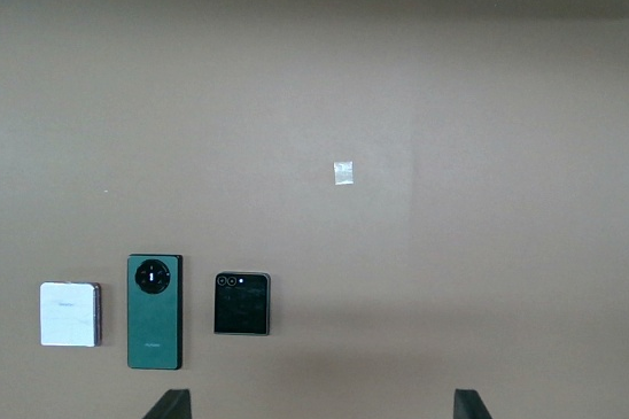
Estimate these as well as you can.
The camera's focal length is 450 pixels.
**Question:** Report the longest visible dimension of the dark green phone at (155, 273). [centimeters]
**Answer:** 15.5 cm.

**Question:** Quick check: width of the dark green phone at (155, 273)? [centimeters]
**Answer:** 7.4 cm.

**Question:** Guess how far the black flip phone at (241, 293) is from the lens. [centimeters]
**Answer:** 60.3 cm.

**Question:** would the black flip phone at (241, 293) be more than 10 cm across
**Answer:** No.

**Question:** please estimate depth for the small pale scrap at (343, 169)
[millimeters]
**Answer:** 600 mm.

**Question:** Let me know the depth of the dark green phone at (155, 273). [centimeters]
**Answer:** 59.8 cm.

